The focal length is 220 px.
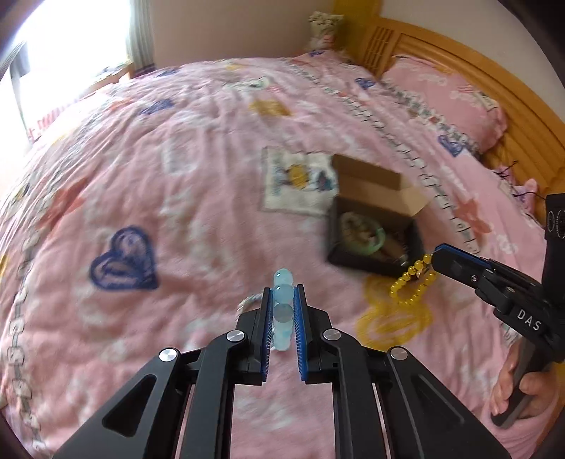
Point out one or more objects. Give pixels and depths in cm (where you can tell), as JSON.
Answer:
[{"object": "pink pillow", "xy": [445, 95]}, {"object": "open black jewelry box", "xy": [367, 263], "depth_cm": 26.6}, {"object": "pale blue bead bracelet", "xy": [283, 311]}, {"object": "grey-white bead bracelet", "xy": [247, 302]}]

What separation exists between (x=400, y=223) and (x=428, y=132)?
0.546m

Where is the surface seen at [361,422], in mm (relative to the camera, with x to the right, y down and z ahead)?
(21, 47, 40)

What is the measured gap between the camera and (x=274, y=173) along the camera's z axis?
36.9cm

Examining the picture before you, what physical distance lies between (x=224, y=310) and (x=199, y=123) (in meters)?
0.444

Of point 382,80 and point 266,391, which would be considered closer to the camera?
point 266,391

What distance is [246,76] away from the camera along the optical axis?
70.4 cm

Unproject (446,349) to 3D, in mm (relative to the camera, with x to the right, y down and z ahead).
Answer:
(244, 156, 222)

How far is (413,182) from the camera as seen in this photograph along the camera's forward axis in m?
0.412

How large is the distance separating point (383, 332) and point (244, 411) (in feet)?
0.632

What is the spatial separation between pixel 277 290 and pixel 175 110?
0.642 meters

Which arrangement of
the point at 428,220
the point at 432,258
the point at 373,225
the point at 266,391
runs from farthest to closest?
1. the point at 428,220
2. the point at 373,225
3. the point at 266,391
4. the point at 432,258

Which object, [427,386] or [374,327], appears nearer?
[427,386]

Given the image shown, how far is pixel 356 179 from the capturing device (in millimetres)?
383

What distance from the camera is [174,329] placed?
0.722 feet

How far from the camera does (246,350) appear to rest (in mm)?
75

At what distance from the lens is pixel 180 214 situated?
29.9 cm

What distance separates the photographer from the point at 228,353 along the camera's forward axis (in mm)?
69
